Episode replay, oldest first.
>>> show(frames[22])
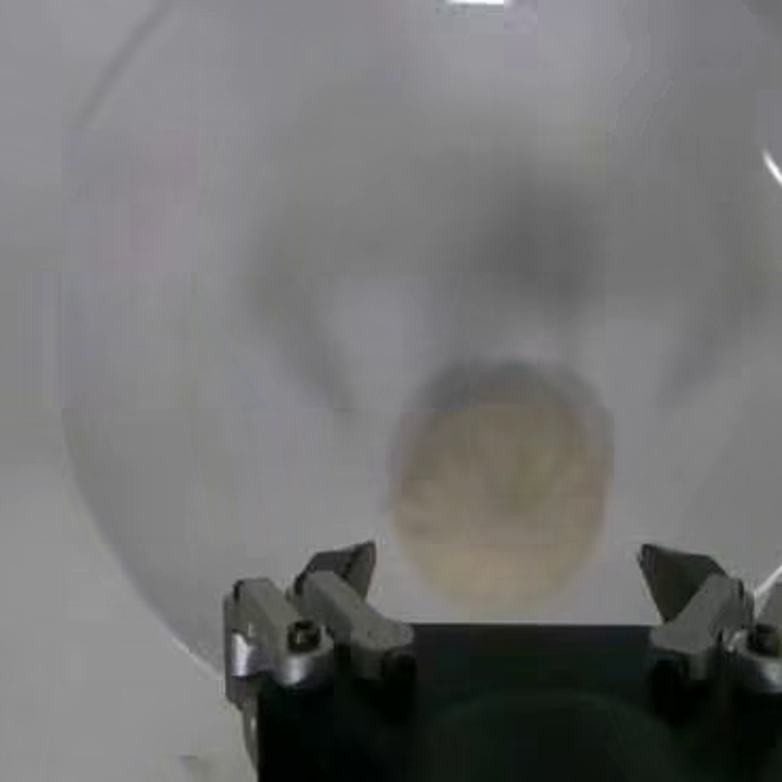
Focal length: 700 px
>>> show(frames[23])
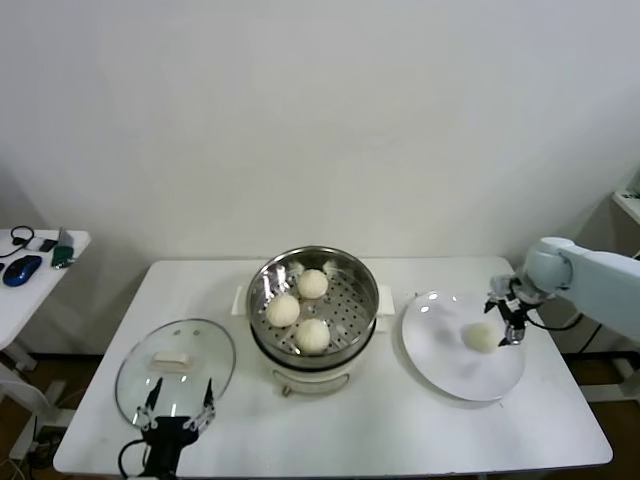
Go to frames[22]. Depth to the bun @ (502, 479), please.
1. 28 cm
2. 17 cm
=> 1
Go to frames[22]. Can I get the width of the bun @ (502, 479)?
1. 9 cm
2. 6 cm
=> 1
